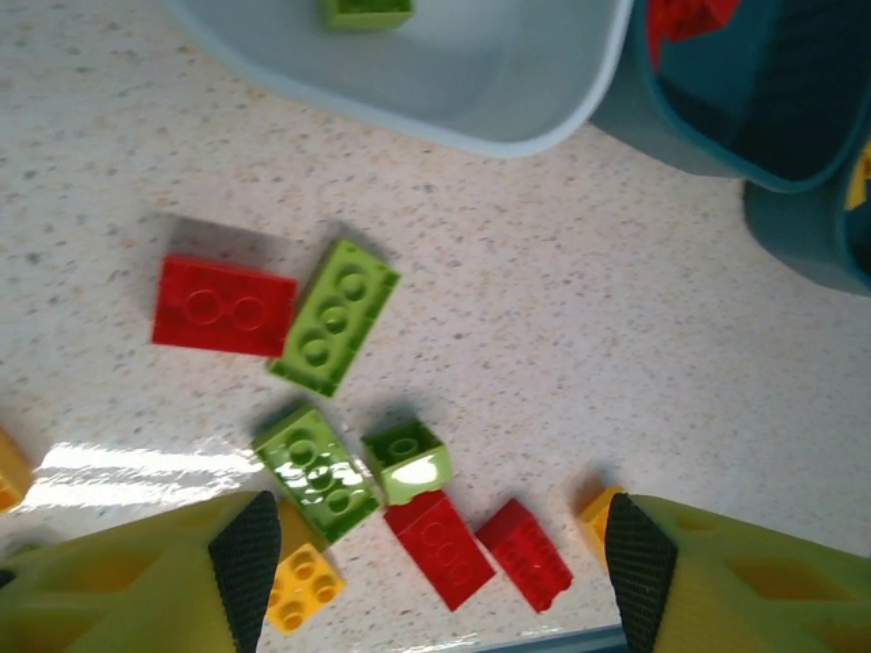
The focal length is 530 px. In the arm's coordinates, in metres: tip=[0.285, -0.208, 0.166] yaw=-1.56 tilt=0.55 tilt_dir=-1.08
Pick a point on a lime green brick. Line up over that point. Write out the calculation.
Lime green brick: pixel (410, 461)
Going straight down, the gripper lands at: (284, 345)
Offset right in the image ≈ 0.049 m
Offset up in the image ≈ -0.057 m
Image right, in the arm's axes = (cos(yaw), sin(yaw)) = (cos(-1.56), sin(-1.56)) = (0.011, -1.000)
Image up, in the arm's axes = (-sin(yaw), cos(yaw)) = (1.000, 0.011)
Move = offset right * image right + offset up * image up = 0.049 * (0.011, -1.000) + (-0.057) * (1.000, 0.011) = (-0.056, -0.050) m
Target = tip + move = (0.285, -0.208) + (-0.056, -0.050) = (0.229, -0.258) m
Length of the move = sqrt((-0.056)^2 + (-0.050)^2) = 0.075 m
Lined up before the move (within 0.02 m)? 0.075 >= 0.02, so no
